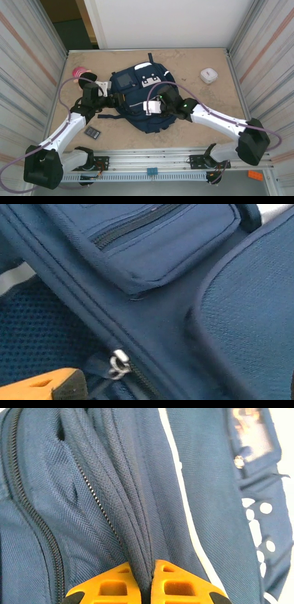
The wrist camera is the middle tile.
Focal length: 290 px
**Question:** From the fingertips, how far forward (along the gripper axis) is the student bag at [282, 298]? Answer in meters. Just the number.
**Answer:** 0.087

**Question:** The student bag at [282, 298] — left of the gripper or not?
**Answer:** No.

